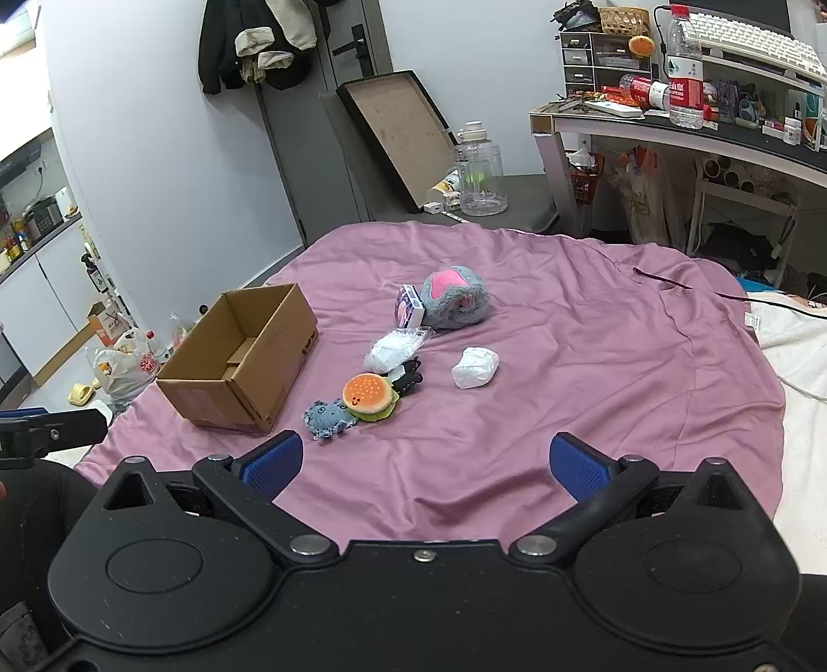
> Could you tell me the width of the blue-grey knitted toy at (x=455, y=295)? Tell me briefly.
Just about 9 centimeters.
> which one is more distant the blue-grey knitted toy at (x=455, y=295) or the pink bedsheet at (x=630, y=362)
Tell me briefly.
The blue-grey knitted toy is the more distant one.
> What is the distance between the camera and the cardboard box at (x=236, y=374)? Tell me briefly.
Roughly 39 centimeters.
